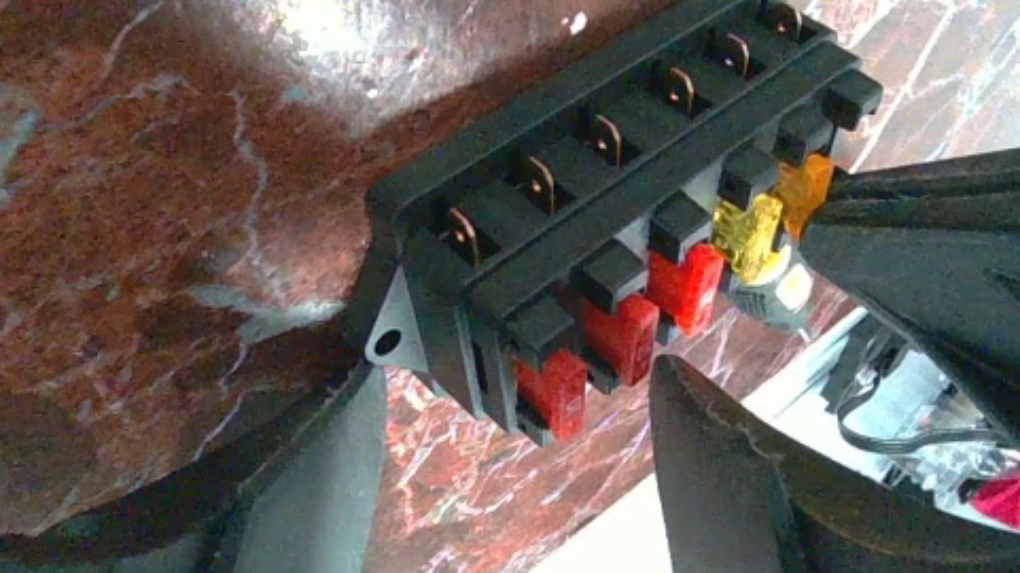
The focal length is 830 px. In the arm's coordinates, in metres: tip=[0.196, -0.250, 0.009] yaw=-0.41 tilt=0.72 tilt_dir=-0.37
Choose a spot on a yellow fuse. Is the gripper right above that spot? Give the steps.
Yellow fuse: pixel (745, 236)
Going straight down, the gripper lands at: (485, 361)
Gap right in the image: about 0.042 m
Gap up in the image: about 0.019 m
Image right, in the arm's axes = (cos(yaw), sin(yaw)) = (cos(-0.41), sin(-0.41)) = (0.917, -0.399)
Image up, in the arm's axes = (-sin(yaw), cos(yaw)) = (0.399, 0.917)
Move = gap right * image right + gap up * image up = 0.042 * (0.917, -0.399) + 0.019 * (0.399, 0.917) = (0.046, 0.001) m
Goal = tip + move = (0.196, -0.250) + (0.046, 0.001) = (0.242, -0.249) m
Length of the move = sqrt(0.046^2 + 0.001^2) = 0.046 m
Lined up (within 0.02 m)? 0.046 >= 0.02, so no
